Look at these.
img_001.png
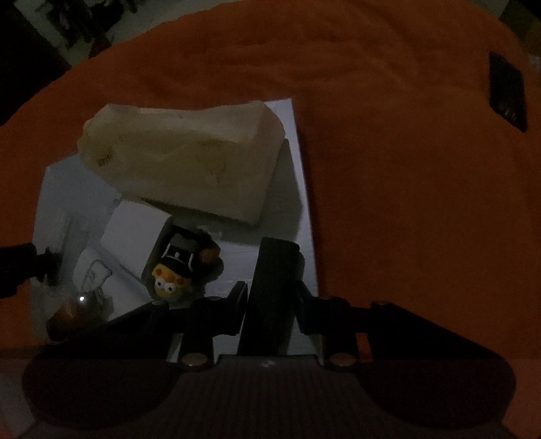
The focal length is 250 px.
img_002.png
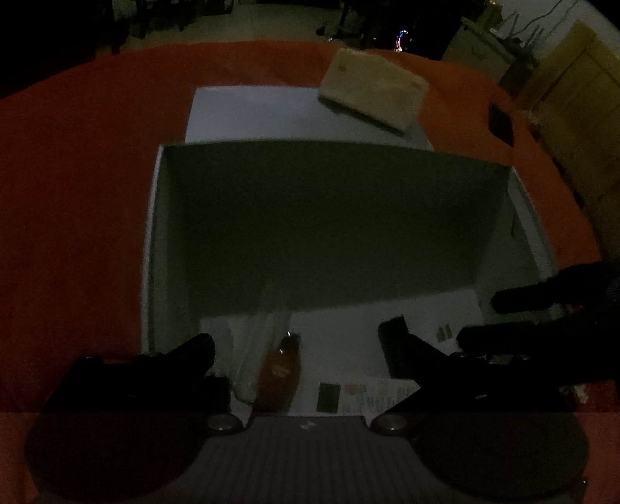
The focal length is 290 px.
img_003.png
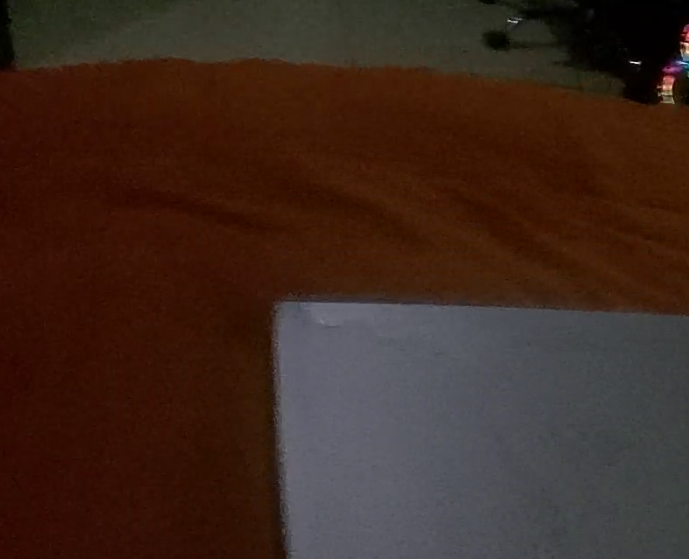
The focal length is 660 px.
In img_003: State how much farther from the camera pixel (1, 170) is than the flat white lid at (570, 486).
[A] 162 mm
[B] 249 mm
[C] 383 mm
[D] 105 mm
A
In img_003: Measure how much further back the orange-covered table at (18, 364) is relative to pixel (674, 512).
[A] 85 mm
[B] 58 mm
B
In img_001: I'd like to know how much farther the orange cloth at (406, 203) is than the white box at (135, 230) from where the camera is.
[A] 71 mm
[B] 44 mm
B
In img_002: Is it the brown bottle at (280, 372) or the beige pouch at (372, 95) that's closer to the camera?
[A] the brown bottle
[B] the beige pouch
A
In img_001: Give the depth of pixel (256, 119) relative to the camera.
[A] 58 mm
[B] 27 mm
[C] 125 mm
C
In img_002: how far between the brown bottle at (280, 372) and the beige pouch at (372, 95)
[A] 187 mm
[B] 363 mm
B
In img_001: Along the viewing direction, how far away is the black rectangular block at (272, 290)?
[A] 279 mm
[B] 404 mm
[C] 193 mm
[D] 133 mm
D
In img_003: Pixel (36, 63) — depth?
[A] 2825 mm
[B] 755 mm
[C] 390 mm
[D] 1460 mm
D
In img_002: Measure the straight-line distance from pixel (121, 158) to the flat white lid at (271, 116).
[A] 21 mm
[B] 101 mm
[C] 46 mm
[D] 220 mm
D
